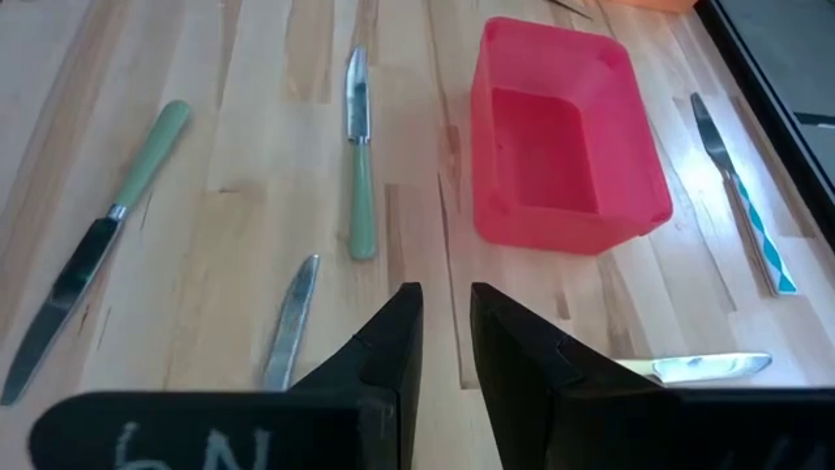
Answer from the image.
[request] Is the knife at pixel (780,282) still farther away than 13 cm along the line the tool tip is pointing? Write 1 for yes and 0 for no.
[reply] 1
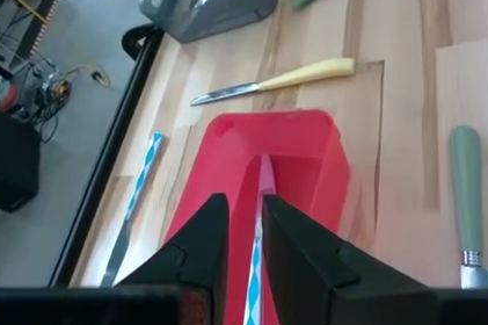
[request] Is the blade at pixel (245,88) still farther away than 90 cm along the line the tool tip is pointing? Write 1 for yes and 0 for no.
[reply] 0
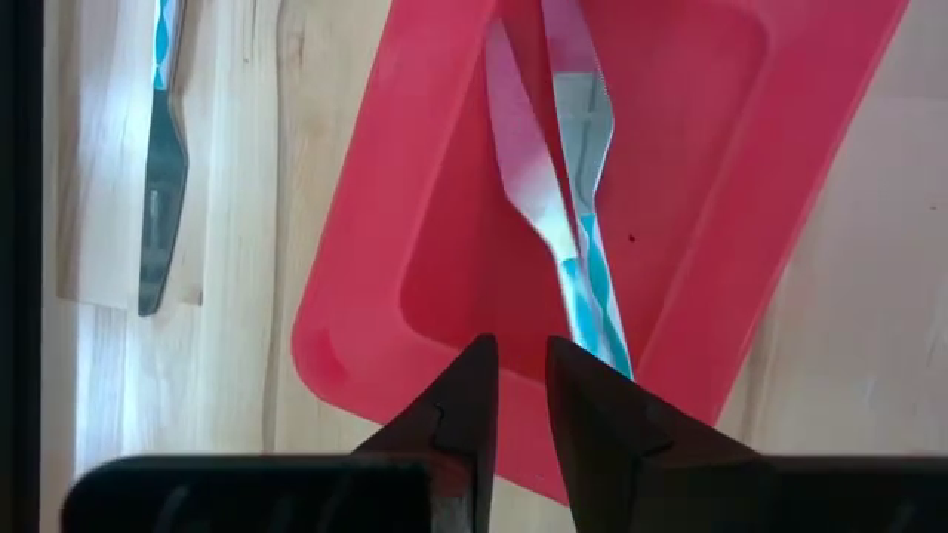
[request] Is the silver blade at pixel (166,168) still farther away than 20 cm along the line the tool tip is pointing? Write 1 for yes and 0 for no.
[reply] 0
